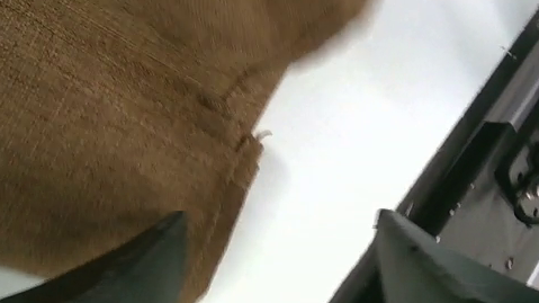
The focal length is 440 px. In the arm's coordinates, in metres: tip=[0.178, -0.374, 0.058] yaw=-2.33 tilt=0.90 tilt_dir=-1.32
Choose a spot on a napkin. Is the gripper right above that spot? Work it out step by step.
Napkin: at (92, 64)
Where the gripper would land: (232, 193)
Gap right in the image ~ -0.050 m
Gap up in the image ~ 0.049 m
Image right, in the arm's axes = (cos(yaw), sin(yaw)) = (cos(-2.33), sin(-2.33)) = (-0.688, -0.725)
Image up, in the arm's axes = (-sin(yaw), cos(yaw)) = (0.725, -0.688)
Move = gap right * image right + gap up * image up = -0.050 * (-0.688, -0.725) + 0.049 * (0.725, -0.688) = (0.070, 0.003) m
Target = tip + move = (0.178, -0.374) + (0.070, 0.003) = (0.248, -0.371) m
Length of the move = sqrt(0.070**2 + 0.003**2) = 0.070 m
Lined up (within 0.02 m)? 0.070 >= 0.02, so no
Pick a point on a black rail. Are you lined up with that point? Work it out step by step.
Black rail: at (463, 178)
Where the gripper would land: (232, 193)
Gap right in the image ~ 0.172 m
Gap up in the image ~ -0.017 m, after correcting for the viewing angle (in raw pixels, the point is above the landing spot)
Image right, in the arm's axes = (cos(yaw), sin(yaw)) = (cos(-2.33), sin(-2.33)) = (-0.688, -0.725)
Image up, in the arm's axes = (-sin(yaw), cos(yaw)) = (0.725, -0.688)
Move = gap right * image right + gap up * image up = 0.172 * (-0.688, -0.725) + (-0.017) * (0.725, -0.688) = (-0.131, -0.113) m
Target = tip + move = (0.178, -0.374) + (-0.131, -0.113) = (0.047, -0.487) m
Length of the move = sqrt((-0.131)**2 + (-0.113)**2) = 0.173 m
Lined up (within 0.02 m)? 0.173 >= 0.02, so no
